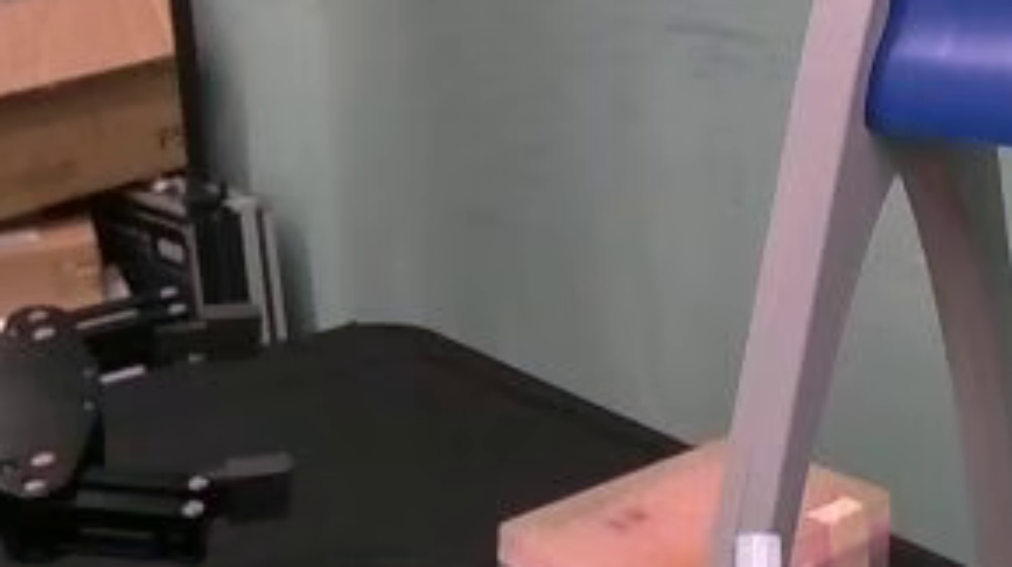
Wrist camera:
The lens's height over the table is 27.1 cm.
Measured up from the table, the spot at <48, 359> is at 13.7 cm.
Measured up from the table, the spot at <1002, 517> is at 6.8 cm.
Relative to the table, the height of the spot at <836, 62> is 22.3 cm.
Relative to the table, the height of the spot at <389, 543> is 0.0 cm.
